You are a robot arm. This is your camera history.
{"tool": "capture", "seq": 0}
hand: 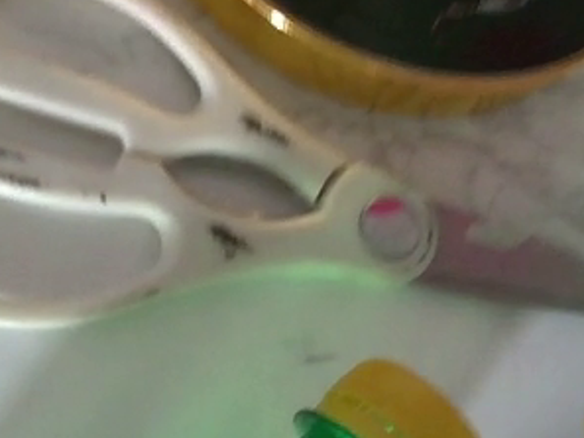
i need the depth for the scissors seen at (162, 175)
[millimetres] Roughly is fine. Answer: 168mm
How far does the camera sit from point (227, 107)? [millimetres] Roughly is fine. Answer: 177mm
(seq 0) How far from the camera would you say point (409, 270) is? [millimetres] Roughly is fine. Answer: 184mm
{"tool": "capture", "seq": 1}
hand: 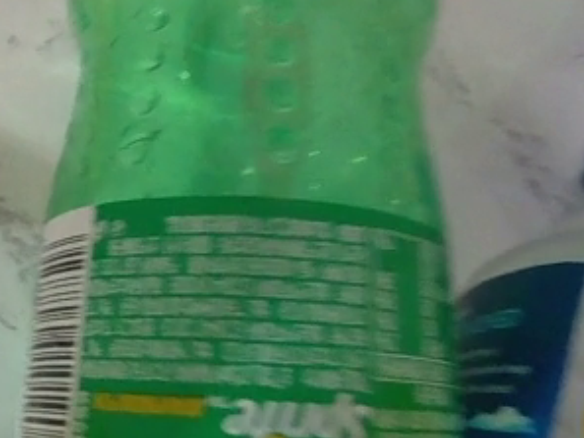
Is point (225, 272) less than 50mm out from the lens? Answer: No
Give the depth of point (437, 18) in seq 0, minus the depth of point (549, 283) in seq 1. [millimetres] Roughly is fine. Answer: 64mm
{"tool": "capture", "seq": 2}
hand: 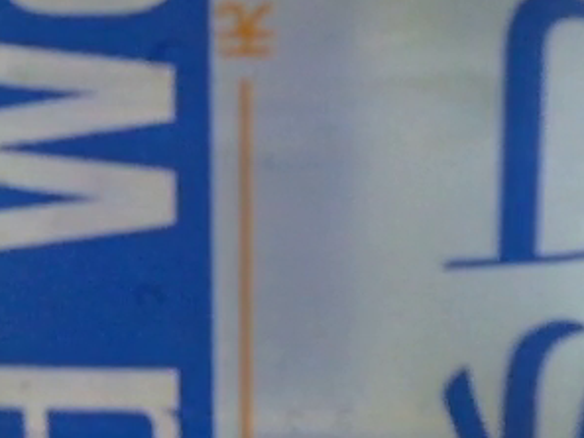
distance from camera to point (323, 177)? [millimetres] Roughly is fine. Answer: 52mm
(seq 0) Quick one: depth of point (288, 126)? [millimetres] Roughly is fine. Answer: 181mm
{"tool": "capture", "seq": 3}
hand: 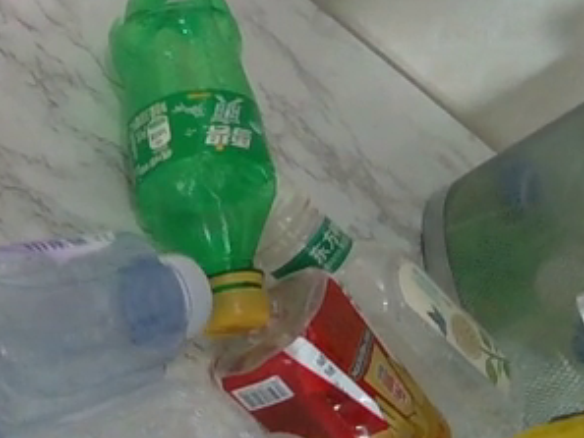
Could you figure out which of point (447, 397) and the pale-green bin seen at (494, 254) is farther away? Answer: The pale-green bin seen at (494, 254)
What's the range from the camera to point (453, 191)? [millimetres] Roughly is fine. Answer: 554mm
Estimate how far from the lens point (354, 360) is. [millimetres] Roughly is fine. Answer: 314mm
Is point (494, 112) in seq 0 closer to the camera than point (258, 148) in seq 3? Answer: Yes
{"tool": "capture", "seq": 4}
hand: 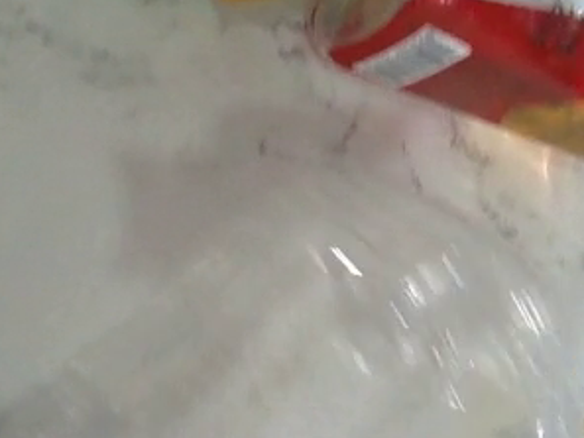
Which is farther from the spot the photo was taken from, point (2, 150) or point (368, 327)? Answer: Point (368, 327)
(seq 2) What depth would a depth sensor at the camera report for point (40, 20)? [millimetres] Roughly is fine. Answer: 48mm
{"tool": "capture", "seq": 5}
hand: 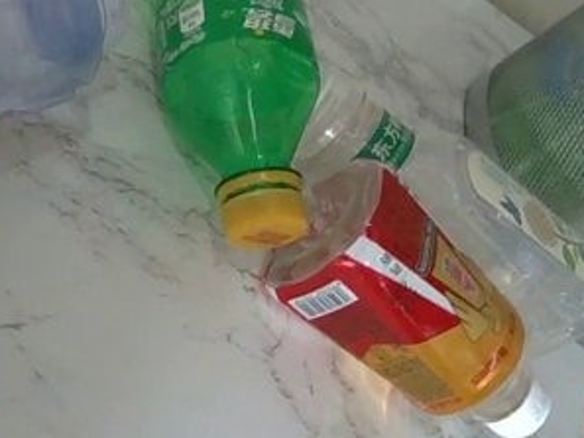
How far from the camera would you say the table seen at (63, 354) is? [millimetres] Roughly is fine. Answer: 230mm
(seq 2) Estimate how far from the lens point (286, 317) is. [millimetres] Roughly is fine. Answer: 53mm
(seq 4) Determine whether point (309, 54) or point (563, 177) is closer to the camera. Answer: Point (309, 54)
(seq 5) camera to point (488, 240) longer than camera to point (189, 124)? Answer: Yes
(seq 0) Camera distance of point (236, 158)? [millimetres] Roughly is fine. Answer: 176mm
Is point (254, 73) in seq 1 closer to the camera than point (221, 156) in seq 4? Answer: Yes
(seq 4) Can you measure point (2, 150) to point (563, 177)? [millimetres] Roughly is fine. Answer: 147mm
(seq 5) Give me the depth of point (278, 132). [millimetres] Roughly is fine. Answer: 278mm
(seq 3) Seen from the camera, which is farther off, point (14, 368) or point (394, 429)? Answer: Point (394, 429)
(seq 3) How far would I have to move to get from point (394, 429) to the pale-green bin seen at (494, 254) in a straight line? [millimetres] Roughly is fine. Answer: 197mm
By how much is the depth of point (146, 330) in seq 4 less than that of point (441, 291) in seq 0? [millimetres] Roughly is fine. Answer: 43mm
